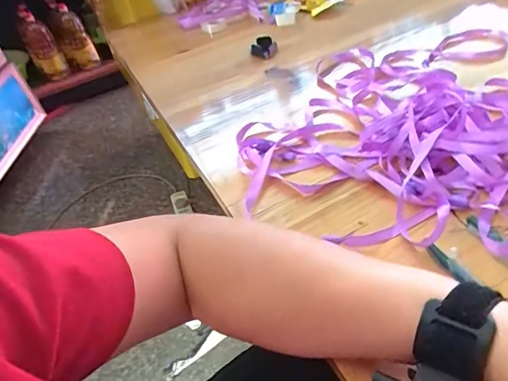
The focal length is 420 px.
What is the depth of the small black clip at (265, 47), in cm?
62.0
